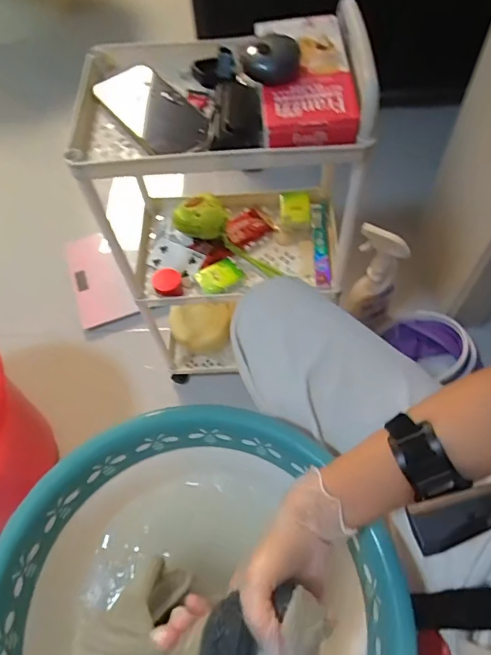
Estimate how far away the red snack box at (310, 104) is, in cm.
45.9
